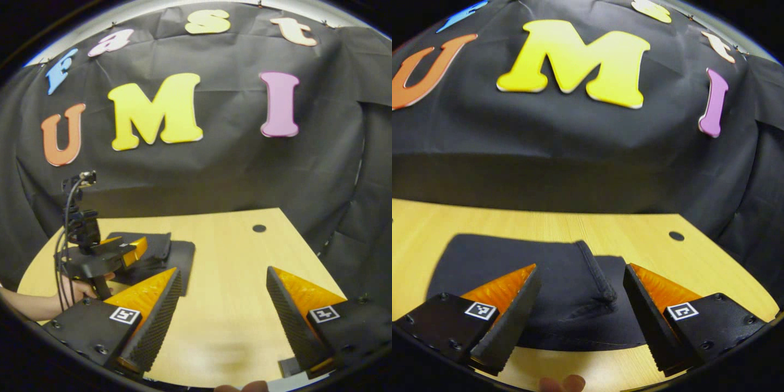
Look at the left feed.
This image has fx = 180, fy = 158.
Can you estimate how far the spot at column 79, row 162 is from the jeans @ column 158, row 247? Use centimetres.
Approximately 52.7 cm.
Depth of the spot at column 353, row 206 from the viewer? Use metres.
The depth is 0.614 m.
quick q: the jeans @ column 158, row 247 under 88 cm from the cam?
yes
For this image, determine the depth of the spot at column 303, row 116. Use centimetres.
I'd say 53.2 cm.
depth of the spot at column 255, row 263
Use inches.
18.4 in or so.
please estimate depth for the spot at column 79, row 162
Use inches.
I'd say 24.5 in.
